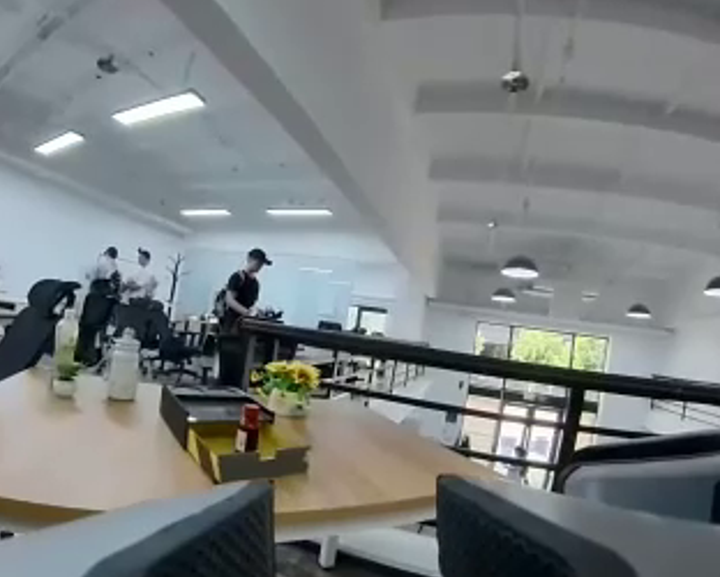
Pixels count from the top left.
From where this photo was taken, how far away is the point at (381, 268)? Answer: Estimated at 240 inches.
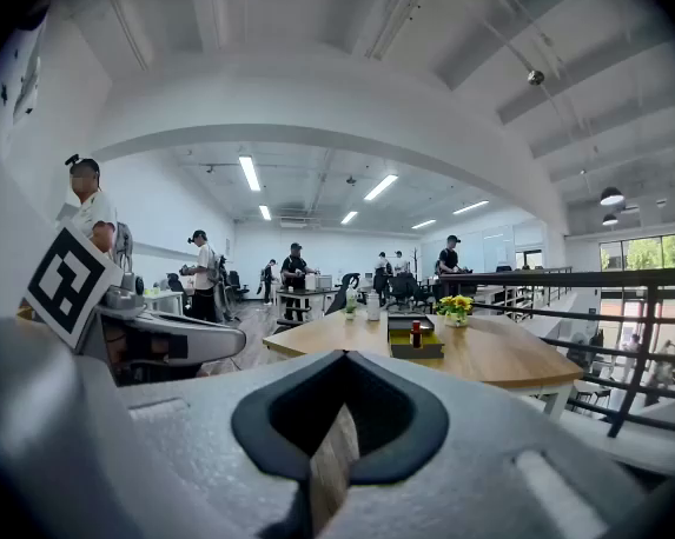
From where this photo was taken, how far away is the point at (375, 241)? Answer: Estimated at 236 inches.
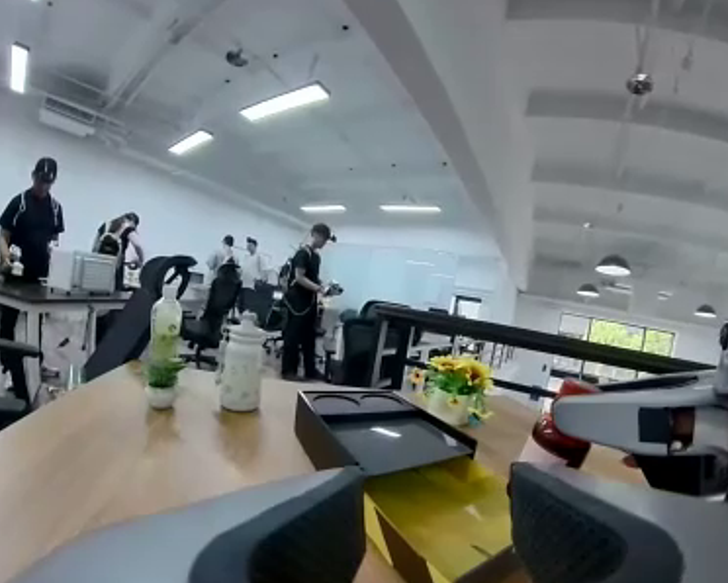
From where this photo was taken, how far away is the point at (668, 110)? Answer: Estimated at 76 inches.
